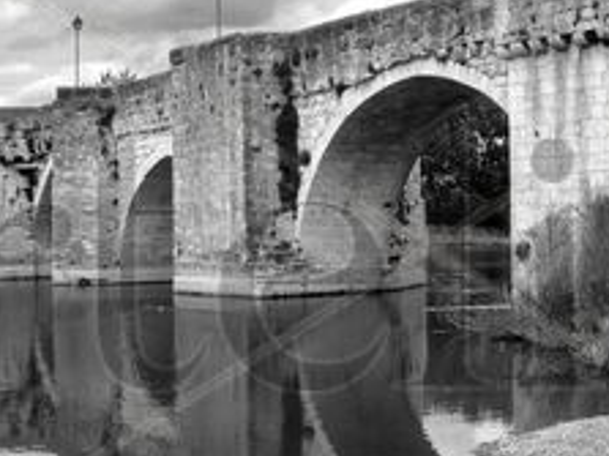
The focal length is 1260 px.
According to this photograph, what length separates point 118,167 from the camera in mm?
34902

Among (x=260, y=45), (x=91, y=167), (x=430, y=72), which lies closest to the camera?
(x=430, y=72)

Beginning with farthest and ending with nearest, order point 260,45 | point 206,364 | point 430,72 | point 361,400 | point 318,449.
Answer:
point 260,45, point 430,72, point 206,364, point 361,400, point 318,449

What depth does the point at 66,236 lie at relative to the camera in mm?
36347

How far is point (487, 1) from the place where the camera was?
65.8 ft

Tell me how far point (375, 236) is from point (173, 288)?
24.8ft

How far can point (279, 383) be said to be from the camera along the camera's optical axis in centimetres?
1382

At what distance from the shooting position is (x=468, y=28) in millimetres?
20313

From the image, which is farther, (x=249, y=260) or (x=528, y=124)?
(x=249, y=260)

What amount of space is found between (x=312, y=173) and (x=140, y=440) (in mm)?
14953

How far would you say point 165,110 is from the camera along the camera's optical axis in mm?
32171

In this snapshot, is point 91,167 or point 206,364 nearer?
point 206,364

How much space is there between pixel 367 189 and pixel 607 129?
1104 centimetres

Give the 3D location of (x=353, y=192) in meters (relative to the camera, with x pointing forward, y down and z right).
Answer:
(26.66, -0.75, 1.05)

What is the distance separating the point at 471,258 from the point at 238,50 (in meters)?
18.0

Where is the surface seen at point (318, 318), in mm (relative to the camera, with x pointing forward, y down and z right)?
(22193, 1588, 253)

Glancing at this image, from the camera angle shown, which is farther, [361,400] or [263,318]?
[263,318]

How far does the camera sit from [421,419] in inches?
438

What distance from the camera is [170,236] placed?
3661 cm

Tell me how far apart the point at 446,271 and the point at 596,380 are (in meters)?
25.3

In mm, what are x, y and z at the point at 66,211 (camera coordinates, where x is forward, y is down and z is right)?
(36581, -460, -6709)

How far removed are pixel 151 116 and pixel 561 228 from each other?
18.5 metres

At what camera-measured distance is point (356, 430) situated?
10.8 metres
